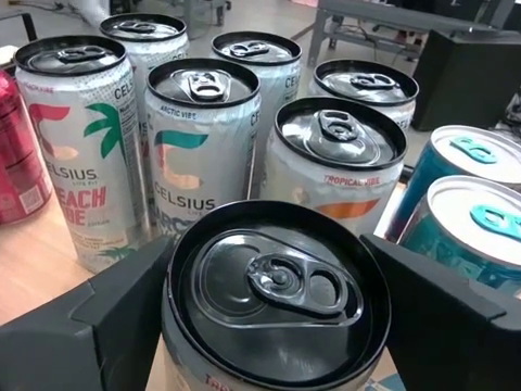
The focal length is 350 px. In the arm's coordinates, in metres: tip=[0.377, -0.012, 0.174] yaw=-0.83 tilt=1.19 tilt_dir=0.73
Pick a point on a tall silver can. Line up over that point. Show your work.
Tall silver can: pixel (276, 284)
Spot straight below the gripper: (275, 252)
Error right in the image ≈ -0.002 m
Error up in the image ≈ -0.020 m
Image right, in the arm's axes = (cos(yaw), sin(yaw)) = (cos(-0.83), sin(-0.83)) = (0.675, -0.738)
Image up, in the arm's axes = (-sin(yaw), cos(yaw)) = (0.738, 0.675)
Move = error right × image right + error up × image up = -0.002 × (0.675, -0.738) + (-0.020) × (0.738, 0.675) = (-0.016, -0.012) m
Goal = tip + move = (0.377, -0.012) + (-0.016, -0.012) = (0.361, -0.024) m
Length of the move = √((-0.016)² + (-0.012)²) = 0.02000 m
Lined up before the move (within 0.02 m)? 0.02000 ≥ 0.02, so no
